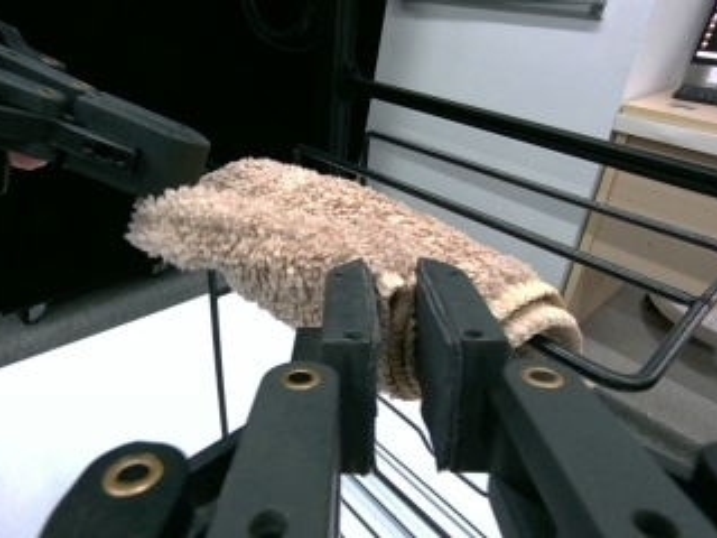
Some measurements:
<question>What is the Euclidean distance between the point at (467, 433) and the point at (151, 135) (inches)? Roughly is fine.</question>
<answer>5</answer>
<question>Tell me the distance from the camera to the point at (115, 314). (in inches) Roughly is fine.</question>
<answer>60</answer>
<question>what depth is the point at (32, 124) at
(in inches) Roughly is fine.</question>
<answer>6</answer>
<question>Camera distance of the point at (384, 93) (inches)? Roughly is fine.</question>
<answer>51</answer>
